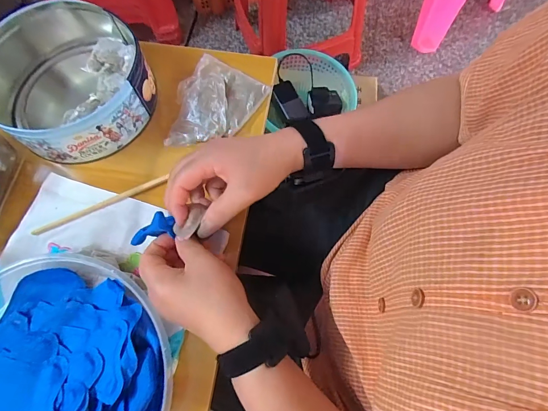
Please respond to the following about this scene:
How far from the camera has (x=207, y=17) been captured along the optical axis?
3.641 feet

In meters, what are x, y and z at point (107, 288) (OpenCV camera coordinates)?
(-0.170, 0.084, 0.340)

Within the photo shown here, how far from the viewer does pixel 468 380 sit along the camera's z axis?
0.184 meters

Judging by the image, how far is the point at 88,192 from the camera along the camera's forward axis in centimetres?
40.1

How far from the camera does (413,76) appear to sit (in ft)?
3.316

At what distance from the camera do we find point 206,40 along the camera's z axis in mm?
1074

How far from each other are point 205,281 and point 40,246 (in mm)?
227

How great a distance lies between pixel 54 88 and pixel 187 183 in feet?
0.901

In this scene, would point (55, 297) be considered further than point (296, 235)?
No

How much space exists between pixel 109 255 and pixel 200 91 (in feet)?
0.748

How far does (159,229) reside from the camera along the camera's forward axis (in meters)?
0.333

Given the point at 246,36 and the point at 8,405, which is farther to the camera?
the point at 246,36

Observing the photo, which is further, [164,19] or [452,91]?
[164,19]

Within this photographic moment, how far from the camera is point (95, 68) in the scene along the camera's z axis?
0.442 metres

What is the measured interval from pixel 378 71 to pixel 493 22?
1.328 ft

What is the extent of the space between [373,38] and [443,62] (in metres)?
0.225

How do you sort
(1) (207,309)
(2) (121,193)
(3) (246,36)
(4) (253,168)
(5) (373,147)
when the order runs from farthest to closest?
1. (3) (246,36)
2. (2) (121,193)
3. (5) (373,147)
4. (4) (253,168)
5. (1) (207,309)

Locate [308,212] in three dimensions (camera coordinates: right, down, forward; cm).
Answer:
(4.5, 0.8, 42.6)

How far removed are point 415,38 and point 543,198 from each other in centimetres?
100.0

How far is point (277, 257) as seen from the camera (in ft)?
1.421

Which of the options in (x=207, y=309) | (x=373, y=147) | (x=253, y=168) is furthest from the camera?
(x=373, y=147)

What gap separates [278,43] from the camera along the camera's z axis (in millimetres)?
936

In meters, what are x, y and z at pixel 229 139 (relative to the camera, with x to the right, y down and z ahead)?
(-0.044, -0.065, 0.330)
